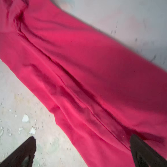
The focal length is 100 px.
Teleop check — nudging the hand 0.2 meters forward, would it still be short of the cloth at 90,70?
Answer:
No.
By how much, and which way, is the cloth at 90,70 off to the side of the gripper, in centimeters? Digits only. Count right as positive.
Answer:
2.1
